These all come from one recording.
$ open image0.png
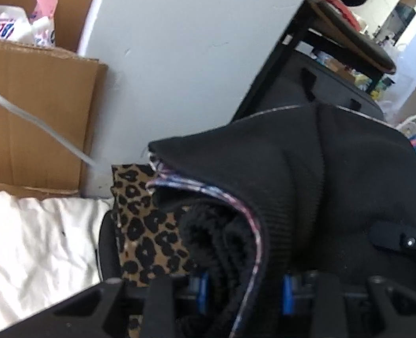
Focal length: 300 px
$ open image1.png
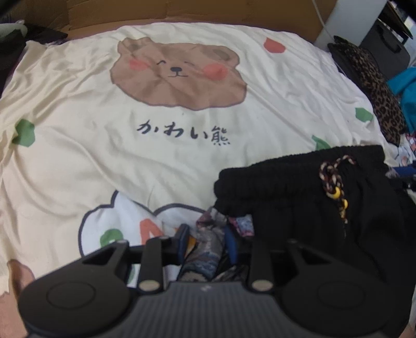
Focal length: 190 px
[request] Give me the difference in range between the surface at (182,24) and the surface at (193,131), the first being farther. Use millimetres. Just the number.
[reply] 108
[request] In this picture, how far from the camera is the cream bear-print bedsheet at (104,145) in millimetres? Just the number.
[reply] 175
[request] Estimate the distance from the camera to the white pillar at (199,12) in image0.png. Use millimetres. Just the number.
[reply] 297
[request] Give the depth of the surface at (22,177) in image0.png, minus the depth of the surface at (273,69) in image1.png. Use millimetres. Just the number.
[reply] 74
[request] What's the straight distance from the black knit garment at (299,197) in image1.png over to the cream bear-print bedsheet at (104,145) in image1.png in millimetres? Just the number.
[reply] 199
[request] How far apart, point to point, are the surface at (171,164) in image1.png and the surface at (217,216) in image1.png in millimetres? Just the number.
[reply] 70
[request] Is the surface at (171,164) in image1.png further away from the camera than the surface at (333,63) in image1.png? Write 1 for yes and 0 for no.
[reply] 0
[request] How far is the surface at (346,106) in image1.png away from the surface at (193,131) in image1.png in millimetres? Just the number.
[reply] 331
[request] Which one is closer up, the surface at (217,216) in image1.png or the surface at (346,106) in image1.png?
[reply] surface at (217,216) in image1.png
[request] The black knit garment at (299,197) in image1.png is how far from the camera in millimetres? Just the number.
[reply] 160
